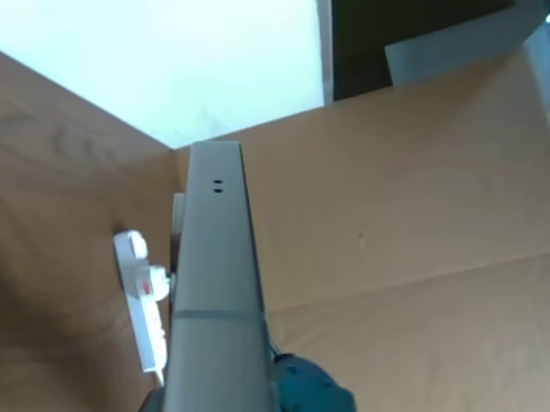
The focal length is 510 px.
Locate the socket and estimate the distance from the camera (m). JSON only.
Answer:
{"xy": [138, 292], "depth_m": 0.711}

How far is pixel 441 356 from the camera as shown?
105.7 centimetres

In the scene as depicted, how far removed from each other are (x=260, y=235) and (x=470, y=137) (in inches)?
18.80

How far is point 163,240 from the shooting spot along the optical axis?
0.97 m

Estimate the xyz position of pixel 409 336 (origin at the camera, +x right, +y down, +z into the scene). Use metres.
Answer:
(0.276, 0.271, 1.071)

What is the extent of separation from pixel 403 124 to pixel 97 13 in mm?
725

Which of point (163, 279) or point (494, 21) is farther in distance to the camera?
point (494, 21)

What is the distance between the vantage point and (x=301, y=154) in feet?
3.73

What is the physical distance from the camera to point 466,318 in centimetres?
105.5

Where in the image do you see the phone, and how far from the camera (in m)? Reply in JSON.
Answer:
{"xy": [213, 362], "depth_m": 0.079}

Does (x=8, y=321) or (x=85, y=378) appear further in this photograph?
(x=85, y=378)

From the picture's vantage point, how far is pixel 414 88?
1109 millimetres

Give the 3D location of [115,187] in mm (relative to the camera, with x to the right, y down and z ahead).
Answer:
(-254, -30, 790)

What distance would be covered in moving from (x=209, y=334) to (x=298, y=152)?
106.6 centimetres

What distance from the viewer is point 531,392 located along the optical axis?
3.365 ft

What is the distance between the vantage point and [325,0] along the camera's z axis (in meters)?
0.67

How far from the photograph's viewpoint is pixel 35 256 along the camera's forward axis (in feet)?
1.71

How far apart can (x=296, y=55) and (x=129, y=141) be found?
1.094 ft

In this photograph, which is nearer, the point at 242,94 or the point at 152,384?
the point at 152,384
